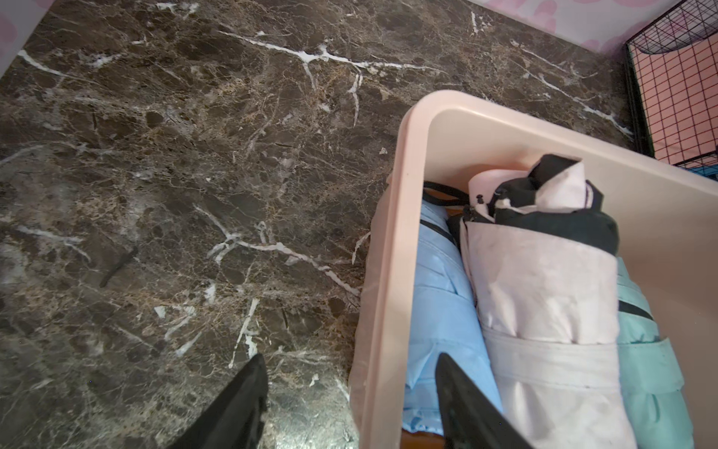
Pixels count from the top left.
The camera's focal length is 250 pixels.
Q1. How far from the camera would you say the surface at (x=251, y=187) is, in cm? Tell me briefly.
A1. Around 25.2 cm.

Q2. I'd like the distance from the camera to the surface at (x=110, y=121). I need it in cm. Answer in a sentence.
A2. I'd estimate 24.1 cm.

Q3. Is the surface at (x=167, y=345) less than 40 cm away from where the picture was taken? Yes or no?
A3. yes

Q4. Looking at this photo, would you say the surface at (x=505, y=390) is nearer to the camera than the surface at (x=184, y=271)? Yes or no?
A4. yes

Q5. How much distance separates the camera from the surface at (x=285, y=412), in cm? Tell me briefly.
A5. Close to 21.2 cm.

